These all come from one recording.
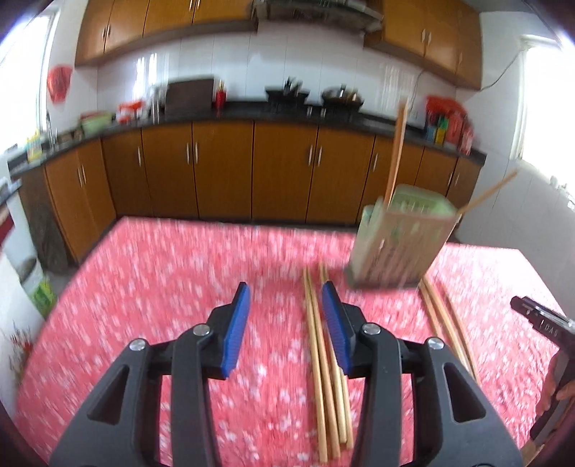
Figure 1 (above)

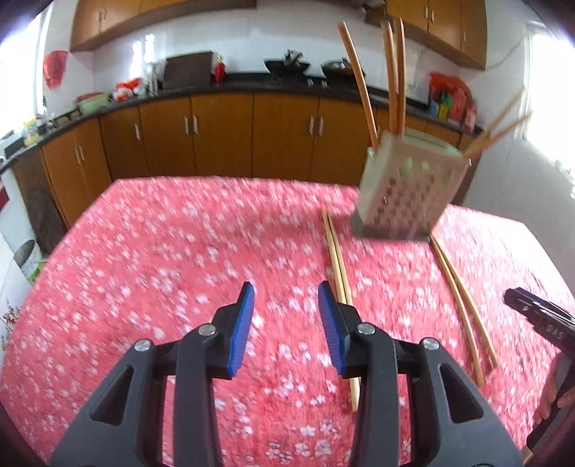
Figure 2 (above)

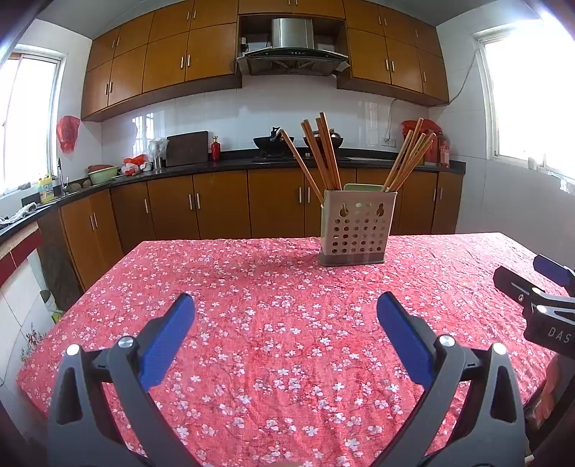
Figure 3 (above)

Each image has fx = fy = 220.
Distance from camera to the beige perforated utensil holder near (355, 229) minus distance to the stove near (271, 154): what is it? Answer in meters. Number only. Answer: -1.254
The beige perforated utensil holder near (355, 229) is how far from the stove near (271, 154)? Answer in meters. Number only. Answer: 1.419
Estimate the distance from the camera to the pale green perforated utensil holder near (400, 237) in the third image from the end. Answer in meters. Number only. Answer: 0.253
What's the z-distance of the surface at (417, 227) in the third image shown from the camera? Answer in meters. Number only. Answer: 1.683
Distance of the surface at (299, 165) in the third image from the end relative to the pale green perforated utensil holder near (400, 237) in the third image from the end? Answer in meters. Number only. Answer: 1.167
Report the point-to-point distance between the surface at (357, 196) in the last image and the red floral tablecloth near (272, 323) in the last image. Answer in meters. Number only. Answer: 0.240
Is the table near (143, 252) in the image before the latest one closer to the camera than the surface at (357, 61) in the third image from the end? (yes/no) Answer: yes
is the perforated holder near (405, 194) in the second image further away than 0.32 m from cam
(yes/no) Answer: no
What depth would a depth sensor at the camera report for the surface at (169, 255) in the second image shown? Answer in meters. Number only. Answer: 0.231
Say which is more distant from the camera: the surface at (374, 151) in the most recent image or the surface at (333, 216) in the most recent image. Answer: surface at (374, 151) in the most recent image
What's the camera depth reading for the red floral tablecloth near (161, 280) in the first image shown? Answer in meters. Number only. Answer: 0.283
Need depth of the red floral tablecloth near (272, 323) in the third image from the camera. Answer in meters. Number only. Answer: 0.271
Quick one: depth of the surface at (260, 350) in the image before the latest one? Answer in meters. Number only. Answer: 0.164
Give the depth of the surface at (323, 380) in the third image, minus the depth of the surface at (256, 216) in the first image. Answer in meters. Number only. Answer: -1.345
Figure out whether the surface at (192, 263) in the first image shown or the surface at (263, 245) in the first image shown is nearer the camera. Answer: surface at (192, 263) in the first image shown
